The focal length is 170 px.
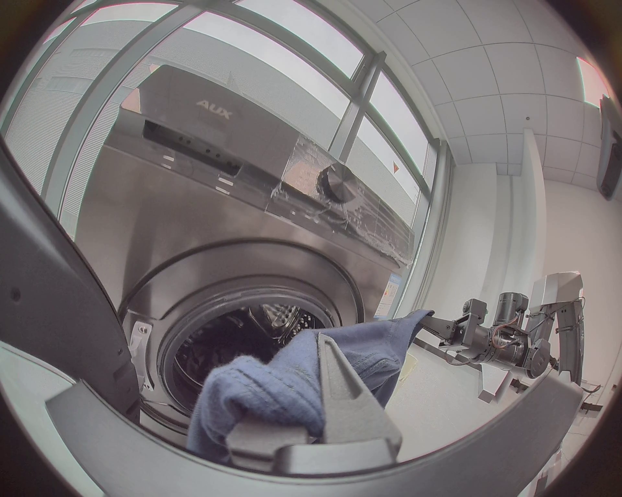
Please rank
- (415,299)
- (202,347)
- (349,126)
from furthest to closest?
(415,299), (349,126), (202,347)

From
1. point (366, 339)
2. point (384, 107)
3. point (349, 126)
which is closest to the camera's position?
point (366, 339)

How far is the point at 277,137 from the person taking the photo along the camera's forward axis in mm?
182

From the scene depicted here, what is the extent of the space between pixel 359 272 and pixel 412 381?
149.9cm

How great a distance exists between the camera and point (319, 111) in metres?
1.006

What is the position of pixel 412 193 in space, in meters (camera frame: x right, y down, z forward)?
(1.269, -0.677, 1.830)

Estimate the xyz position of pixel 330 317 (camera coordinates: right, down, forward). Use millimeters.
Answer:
(38, 129, 294)

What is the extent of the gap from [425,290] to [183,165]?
8.084ft

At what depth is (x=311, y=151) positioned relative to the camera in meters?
0.211

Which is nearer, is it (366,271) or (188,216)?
(188,216)

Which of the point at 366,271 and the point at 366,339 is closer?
the point at 366,339

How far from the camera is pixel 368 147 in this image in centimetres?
128.9

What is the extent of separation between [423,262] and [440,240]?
1.616 feet

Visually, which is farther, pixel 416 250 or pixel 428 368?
pixel 416 250

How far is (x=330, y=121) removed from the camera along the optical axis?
1.077 metres

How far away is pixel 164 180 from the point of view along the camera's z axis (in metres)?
0.132

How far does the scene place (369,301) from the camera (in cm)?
33.8

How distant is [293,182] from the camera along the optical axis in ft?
0.647

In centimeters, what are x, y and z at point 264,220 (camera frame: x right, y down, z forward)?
(-5.5, -3.2, 19.7)

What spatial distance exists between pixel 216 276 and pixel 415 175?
2287 millimetres

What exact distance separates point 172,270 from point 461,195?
3.067 m

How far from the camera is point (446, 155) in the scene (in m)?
1.778

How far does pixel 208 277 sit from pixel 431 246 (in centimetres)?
222.3
